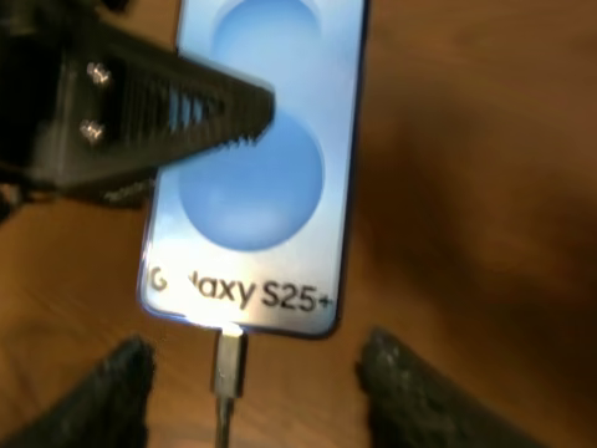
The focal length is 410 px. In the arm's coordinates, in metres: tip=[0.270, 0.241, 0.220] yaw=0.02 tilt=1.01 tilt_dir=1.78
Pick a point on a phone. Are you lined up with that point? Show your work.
Phone: pixel (241, 263)
Going straight down, the gripper lands at: (336, 437)
Offset right in the image ≈ -0.009 m
Offset up in the image ≈ 0.042 m
Image right, in the arm's axes = (cos(yaw), sin(yaw)) = (cos(0.02), sin(0.02)) = (1.000, 0.020)
Image up, in the arm's axes = (-sin(yaw), cos(yaw)) = (-0.020, 1.000)
Move = offset right * image right + offset up * image up = -0.009 * (1.000, 0.020) + 0.042 * (-0.020, 1.000) = (-0.010, 0.042) m
Goal = tip + move = (0.270, 0.241) + (-0.010, 0.042) = (0.260, 0.283) m
Length of the move = sqrt((-0.010)^2 + 0.042^2) = 0.043 m
Lined up (within 0.02 m)? 0.043 >= 0.02, so no
